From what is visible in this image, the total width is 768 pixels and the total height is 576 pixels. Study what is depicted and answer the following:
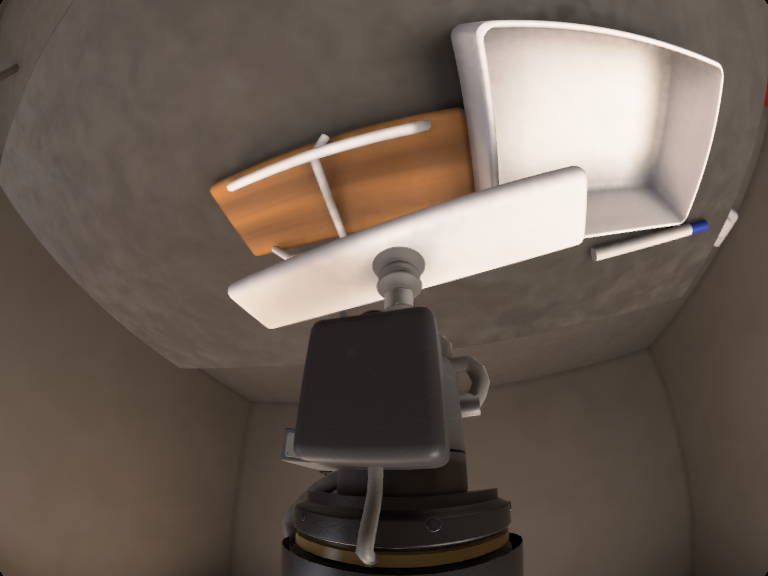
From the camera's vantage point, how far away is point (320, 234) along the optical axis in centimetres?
25.1

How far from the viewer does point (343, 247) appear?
128 mm

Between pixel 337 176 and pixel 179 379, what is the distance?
2.176 metres

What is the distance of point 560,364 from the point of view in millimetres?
1733

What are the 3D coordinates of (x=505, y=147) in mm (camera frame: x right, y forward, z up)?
(93, 189, 108)

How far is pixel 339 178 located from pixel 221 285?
222 millimetres

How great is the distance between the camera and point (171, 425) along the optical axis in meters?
1.455

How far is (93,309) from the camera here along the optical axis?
41.95 inches

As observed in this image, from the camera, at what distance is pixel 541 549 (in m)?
1.086

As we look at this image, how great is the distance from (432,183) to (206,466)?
8.100ft

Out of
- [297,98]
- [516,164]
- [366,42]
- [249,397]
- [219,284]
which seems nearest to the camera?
[366,42]

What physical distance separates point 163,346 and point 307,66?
59.8 centimetres

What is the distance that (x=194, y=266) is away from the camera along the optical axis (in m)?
0.298

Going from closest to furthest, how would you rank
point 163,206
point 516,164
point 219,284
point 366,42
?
point 366,42 → point 516,164 → point 163,206 → point 219,284

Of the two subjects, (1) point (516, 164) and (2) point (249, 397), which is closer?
(1) point (516, 164)

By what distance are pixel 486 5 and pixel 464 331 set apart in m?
0.376

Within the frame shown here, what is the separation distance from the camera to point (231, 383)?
81.37 inches

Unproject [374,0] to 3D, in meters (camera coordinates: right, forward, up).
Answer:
(-0.006, 0.115, 0.179)

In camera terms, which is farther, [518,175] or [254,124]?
[518,175]

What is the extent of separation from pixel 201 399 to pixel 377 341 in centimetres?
240.1

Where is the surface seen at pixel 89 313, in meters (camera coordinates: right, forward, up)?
(-1.702, 1.033, -0.147)

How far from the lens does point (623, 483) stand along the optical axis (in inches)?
44.97
